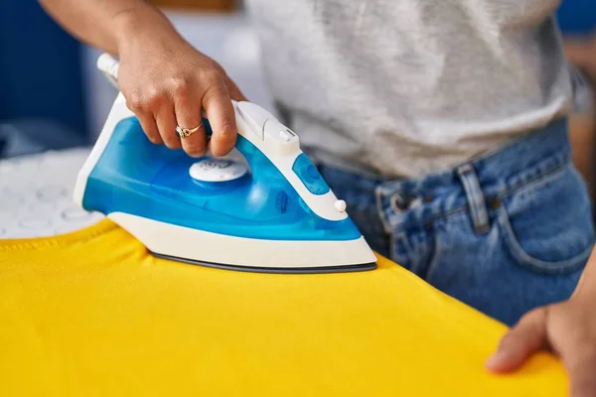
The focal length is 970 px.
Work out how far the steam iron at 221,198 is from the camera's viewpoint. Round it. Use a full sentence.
The distance from the camera to the steam iron at 221,198 is 33 in.

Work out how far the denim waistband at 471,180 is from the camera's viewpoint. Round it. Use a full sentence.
The distance from the camera to the denim waistband at 471,180 is 35 in.

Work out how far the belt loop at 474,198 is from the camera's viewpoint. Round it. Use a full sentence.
The distance from the camera to the belt loop at 474,198 is 35 in.

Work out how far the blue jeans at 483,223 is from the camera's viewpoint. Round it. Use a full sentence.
The distance from the camera to the blue jeans at 483,223 is 35 in.

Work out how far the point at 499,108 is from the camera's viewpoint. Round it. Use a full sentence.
The distance from the camera to the point at 499,108 is 36 in.

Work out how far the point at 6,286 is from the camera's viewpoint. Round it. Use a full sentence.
The distance from the camera to the point at 6,286 is 30 in.

